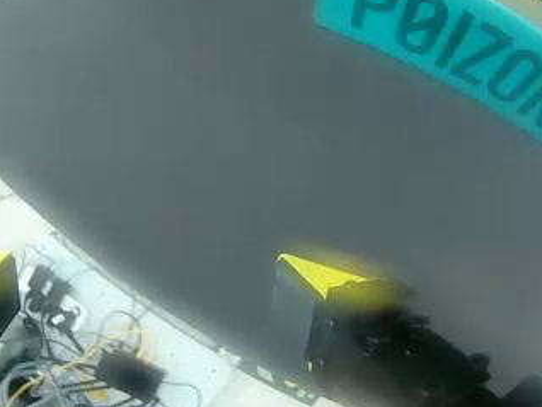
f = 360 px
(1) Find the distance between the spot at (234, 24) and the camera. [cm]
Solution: Around 44.0 cm.
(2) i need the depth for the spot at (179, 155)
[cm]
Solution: The camera is 40.9 cm from the spot at (179, 155).
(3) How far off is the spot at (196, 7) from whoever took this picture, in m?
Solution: It's about 0.446 m away.
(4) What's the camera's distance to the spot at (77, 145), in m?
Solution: Roughly 0.412 m from the viewpoint.
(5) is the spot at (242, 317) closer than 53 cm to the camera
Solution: yep
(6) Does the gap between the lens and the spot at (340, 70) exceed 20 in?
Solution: nope
